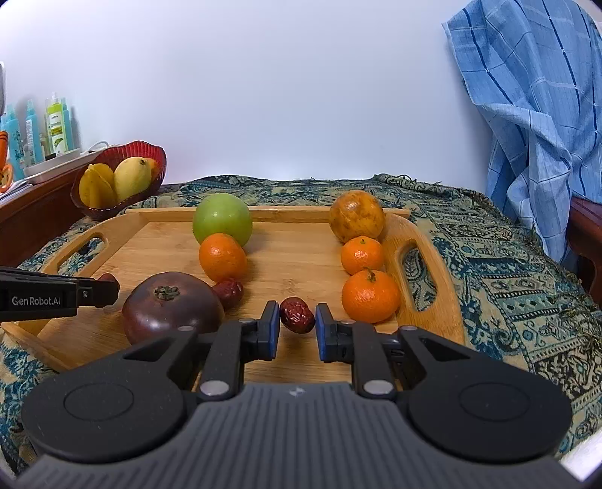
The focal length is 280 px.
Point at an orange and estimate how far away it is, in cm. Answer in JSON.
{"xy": [222, 257], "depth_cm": 21.2}
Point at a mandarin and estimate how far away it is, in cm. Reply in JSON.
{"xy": [371, 296], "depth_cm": 17.7}
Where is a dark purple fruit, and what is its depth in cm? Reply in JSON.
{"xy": [173, 305], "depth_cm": 14.5}
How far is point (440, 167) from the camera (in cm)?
62.0
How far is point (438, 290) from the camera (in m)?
0.172
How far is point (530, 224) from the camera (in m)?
0.400
